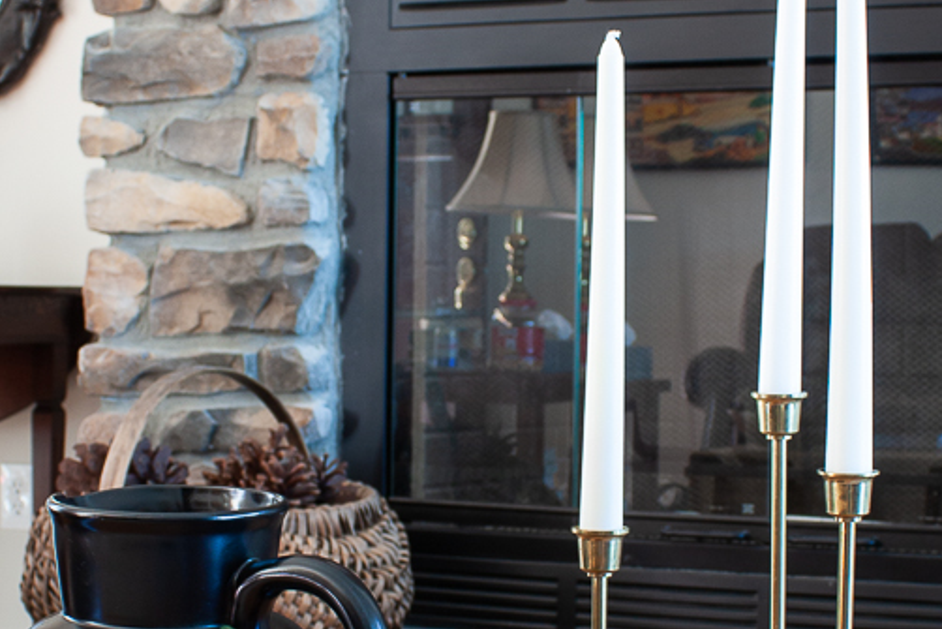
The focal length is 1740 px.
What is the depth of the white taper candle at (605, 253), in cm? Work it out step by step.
Edge pixels: (615, 32), (599, 533)
Physical size: about 25.0 cm
Size in pixels = sqrt((615 - 599)^2 + (533 - 32)^2) = 501 px
Depth = focal length * physical size / size in pixels = 1740 * 25.0 / 501 = 86.8 cm
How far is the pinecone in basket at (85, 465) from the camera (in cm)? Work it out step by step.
Edge pixels: (82, 442), (82, 494)
Physical size: about 6.5 cm
Size in pixels = 494 - 442 = 52 px
Depth = focal length * physical size / size in pixels = 1740 * 6.5 / 52 = 217.5 cm
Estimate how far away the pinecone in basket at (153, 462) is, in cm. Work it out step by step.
Edge pixels: (127, 469), (188, 469)
Physical size: about 7.0 cm
Size in pixels = 188 - 127 = 61 px
Depth = focal length * physical size / size in pixels = 1740 * 7.0 / 61 = 199.7 cm
